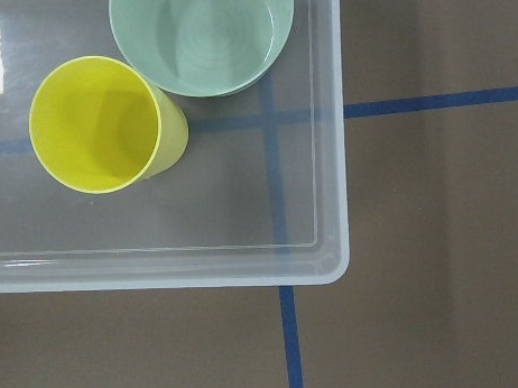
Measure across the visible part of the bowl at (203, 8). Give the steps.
Real size ≈ 12.2 cm
Edges: (109, 8), (294, 8)
Apparent size = 294 - 109 = 185 px
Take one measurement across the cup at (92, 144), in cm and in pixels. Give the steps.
Real size ≈ 8.4 cm
Edges: (62, 183), (143, 79)
Apparent size = √((143 - 62)² + (183 - 79)²) = 132 px
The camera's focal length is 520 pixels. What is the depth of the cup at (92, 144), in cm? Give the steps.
Distance = focal length · real size / apparent size = 520 · 8.4 / 132 = 33.1 cm
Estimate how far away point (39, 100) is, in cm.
30.0
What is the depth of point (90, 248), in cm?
37.4
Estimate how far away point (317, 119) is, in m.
0.38
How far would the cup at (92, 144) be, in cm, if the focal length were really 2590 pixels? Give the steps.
Distance = focal length · real size / apparent size = 2590 · 8.4 / 132 = 164.8 cm
